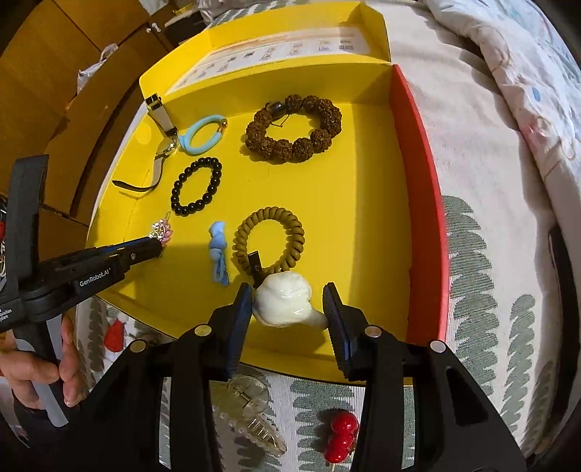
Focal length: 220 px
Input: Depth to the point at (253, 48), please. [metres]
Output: Somewhere near 0.255 metres.
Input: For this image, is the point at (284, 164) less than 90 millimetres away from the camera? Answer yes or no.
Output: no
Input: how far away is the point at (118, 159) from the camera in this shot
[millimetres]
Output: Maybe 220 millimetres.
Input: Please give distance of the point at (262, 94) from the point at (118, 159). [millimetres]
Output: Straight line: 201 millimetres.
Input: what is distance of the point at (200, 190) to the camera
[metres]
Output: Roughly 0.218 metres from the viewpoint.
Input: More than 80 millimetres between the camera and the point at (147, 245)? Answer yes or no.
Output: yes
